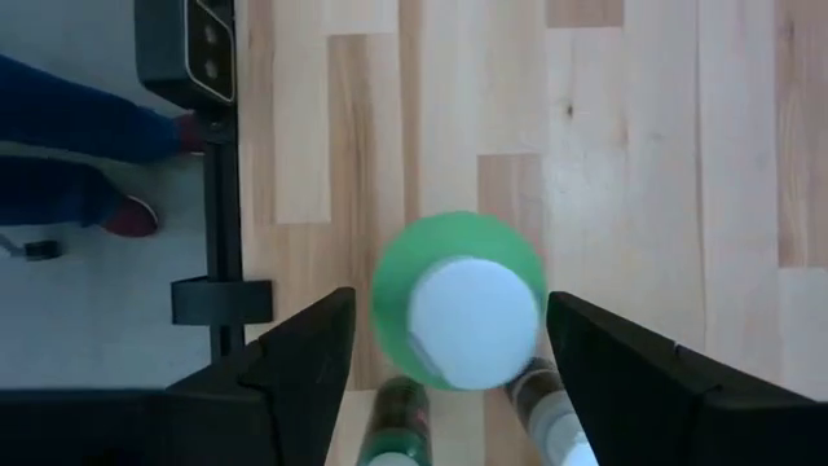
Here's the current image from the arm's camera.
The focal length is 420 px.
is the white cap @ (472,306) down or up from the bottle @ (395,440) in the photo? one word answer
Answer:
up
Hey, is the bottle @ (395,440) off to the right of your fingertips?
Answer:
no
